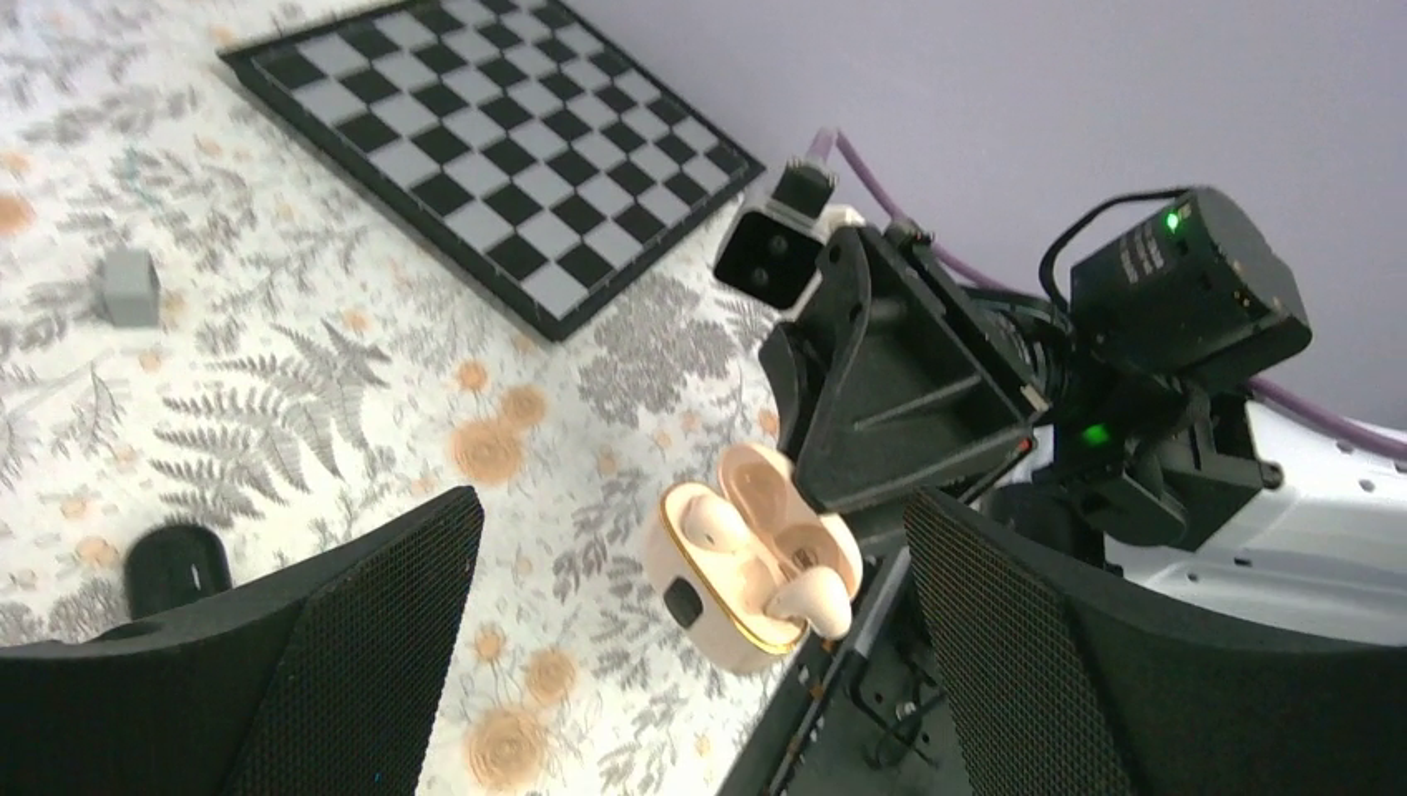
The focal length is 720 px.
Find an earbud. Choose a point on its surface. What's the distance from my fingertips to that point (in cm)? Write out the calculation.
Where the fingertips would meet: pixel (696, 495), depth ≈ 14.9 cm
Earbud: pixel (813, 597), depth ≈ 18.0 cm
Ahead = object depth − fingertip depth = 18.0 − 14.9 = 3.1 cm
Right of the fingertips ≈ 2.9 cm
Down from the fingertips ≈ 3.0 cm
Distance = √(ahead² + right² + down²) = √(3.1² + 2.9² + 3.0²) = 5.2 cm
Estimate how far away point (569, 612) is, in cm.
41.9
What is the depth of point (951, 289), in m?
0.254
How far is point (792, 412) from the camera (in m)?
0.256
